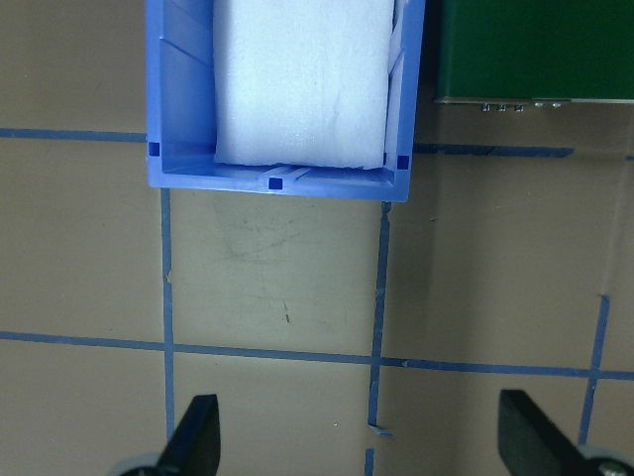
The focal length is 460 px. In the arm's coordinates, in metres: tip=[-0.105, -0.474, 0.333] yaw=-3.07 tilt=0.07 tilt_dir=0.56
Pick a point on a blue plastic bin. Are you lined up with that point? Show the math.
Blue plastic bin: pixel (181, 89)
Spot straight below the gripper: (353, 246)
Offset right in the image ≈ -0.139 m
Offset up in the image ≈ 0.149 m
Image right, in the arm's axes = (cos(yaw), sin(yaw)) = (cos(-3.07), sin(-3.07)) = (-0.997, -0.072)
Image up, in the arm's axes = (-sin(yaw), cos(yaw)) = (0.072, -0.997)
Move = offset right × image right + offset up × image up = -0.139 × (-0.997, -0.072) + 0.149 × (0.072, -0.997) = (0.149, -0.139) m
New position = tip + move = (-0.105, -0.474) + (0.149, -0.139) = (0.044, -0.613) m
Distance to move = √(0.149² + (-0.139)²) = 0.204 m
Lined up (within 0.02 m)? 0.204 ≥ 0.02, so no
